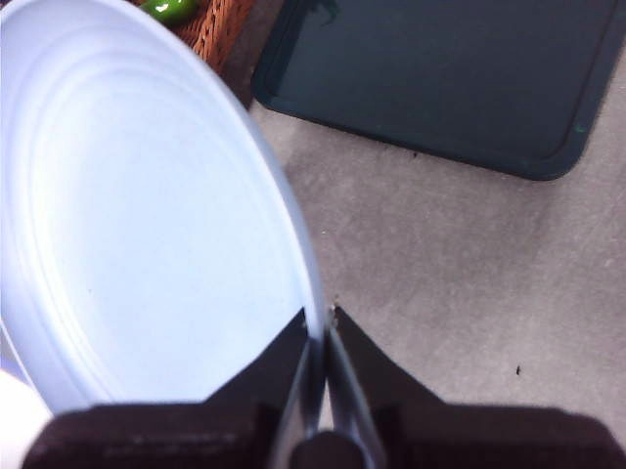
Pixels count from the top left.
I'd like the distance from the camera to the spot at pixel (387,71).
35.4 centimeters.
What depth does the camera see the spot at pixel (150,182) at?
16.5 centimeters.
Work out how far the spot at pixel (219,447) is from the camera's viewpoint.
5.3 centimeters.
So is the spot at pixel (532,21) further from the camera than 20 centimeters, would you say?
Yes.
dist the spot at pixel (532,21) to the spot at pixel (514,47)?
2.4 centimeters.
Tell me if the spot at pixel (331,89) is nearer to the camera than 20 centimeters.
No.
